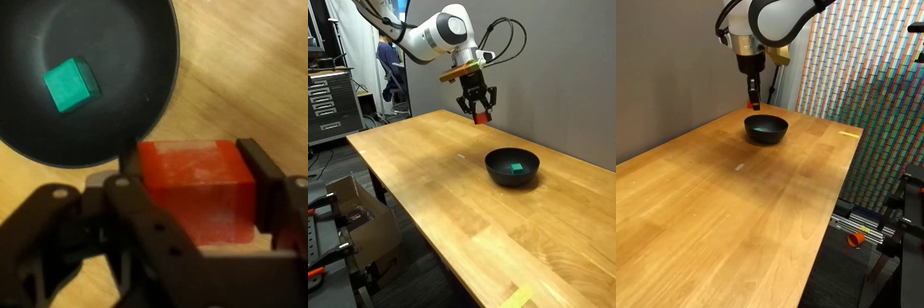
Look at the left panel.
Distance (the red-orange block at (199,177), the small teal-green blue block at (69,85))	21 cm.
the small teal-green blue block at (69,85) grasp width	4 cm.
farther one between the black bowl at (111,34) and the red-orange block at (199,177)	The black bowl.
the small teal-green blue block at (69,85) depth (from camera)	33 cm.
